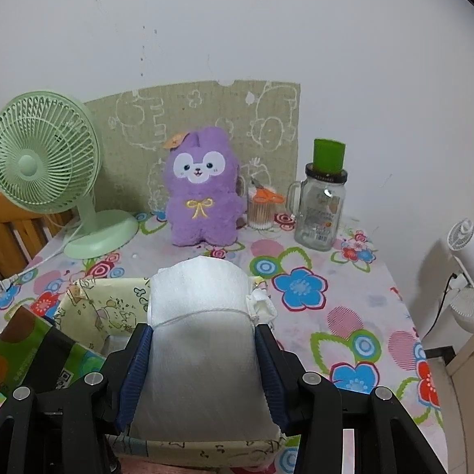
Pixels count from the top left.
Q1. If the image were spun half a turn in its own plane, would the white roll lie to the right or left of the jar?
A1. right

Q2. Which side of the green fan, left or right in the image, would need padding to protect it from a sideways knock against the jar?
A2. right

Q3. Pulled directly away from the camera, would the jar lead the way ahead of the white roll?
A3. yes

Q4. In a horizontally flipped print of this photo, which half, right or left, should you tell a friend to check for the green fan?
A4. right

